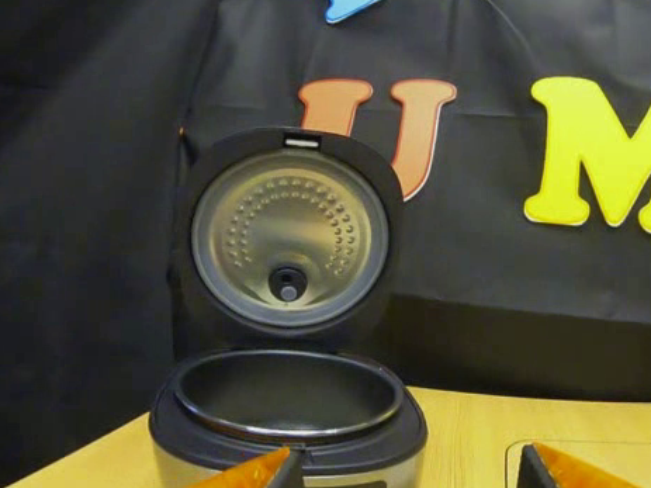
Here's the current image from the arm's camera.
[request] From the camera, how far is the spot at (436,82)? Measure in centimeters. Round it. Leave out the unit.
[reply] 76
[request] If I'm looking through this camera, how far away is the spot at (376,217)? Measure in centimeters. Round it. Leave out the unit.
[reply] 43
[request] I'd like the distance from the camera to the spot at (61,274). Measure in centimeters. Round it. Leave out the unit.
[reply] 79
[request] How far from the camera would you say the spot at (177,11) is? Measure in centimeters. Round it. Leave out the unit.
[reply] 88
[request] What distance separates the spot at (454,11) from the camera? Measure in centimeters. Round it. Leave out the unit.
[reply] 75
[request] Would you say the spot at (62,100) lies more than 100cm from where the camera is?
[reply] No.
